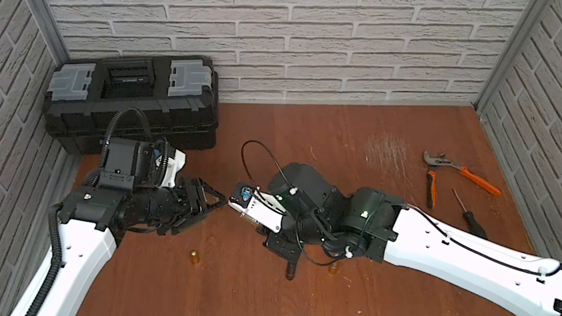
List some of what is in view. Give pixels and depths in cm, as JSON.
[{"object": "black plastic toolbox", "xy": [108, 103], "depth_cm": 99.0}, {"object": "orange handled pliers", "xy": [439, 161], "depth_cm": 108.7}]
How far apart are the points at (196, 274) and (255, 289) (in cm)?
13.3
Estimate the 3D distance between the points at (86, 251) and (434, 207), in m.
0.80
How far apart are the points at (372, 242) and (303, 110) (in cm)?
75.9
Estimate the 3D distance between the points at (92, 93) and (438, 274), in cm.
85.0
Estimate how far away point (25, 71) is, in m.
0.97
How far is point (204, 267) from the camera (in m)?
0.92
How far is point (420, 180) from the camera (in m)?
1.07
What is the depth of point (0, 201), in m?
0.89
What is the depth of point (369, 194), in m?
0.55
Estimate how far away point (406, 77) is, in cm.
120.8
